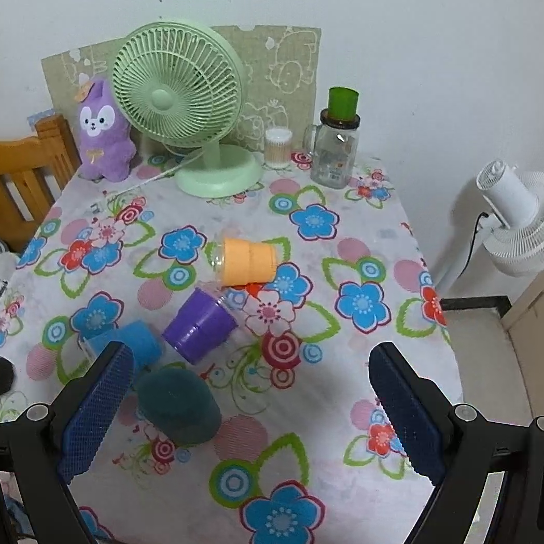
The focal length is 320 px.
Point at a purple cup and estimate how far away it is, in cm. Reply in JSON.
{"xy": [202, 323], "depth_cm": 34.3}
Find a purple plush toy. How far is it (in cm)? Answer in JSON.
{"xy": [107, 150], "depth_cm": 58.1}
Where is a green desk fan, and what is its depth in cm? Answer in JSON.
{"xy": [176, 75], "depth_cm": 36.5}
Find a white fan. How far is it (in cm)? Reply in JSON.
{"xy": [516, 201], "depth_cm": 52.6}
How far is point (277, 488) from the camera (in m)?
0.27
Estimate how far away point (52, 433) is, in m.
0.06
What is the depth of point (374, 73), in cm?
53.9
